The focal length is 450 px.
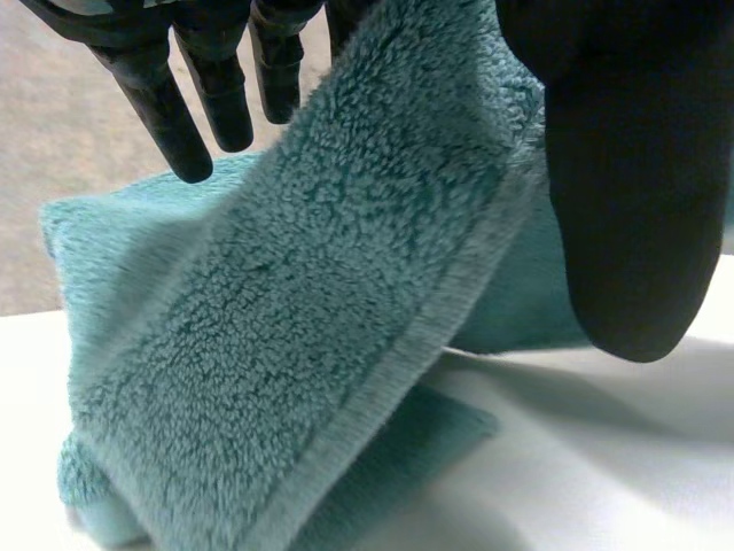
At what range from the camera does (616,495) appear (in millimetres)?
223

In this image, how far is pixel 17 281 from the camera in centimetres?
60.8

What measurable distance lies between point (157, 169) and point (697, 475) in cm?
66.7

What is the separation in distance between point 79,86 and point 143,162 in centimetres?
12.1

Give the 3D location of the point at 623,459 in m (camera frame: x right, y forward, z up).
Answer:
(0.141, 0.246, -0.100)

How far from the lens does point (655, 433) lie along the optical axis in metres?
0.27

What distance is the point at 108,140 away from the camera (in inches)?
24.05

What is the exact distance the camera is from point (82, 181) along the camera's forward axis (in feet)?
2.00

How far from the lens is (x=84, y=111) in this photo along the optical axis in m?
0.60

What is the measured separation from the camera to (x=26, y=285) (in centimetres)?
61.1

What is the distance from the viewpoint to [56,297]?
621mm

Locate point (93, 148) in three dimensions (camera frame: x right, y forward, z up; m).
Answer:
(-0.374, 0.607, 0.178)

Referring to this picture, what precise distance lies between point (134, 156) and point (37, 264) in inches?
7.79

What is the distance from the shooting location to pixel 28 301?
61.4cm

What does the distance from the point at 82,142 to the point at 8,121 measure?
85 millimetres

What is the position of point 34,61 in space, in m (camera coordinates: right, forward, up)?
(-0.430, 0.577, 0.281)
